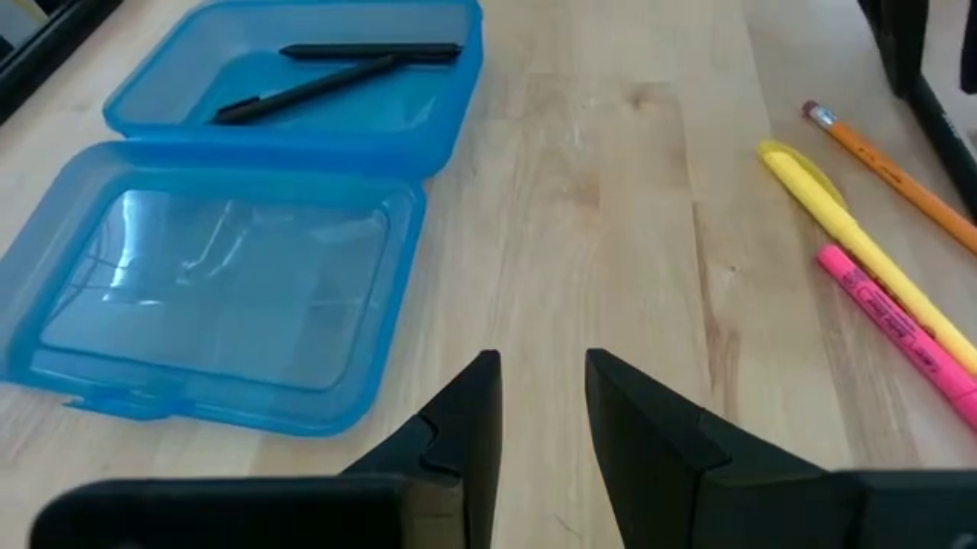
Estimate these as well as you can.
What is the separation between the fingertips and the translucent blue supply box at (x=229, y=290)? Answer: 202mm.
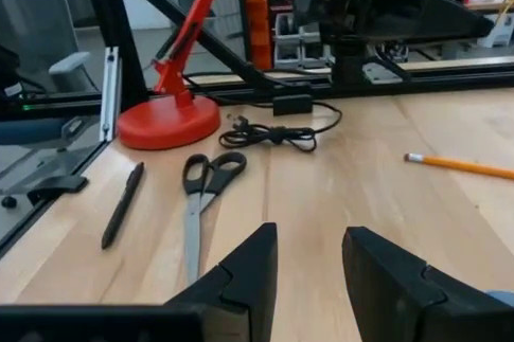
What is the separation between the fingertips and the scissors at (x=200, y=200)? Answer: 246mm.
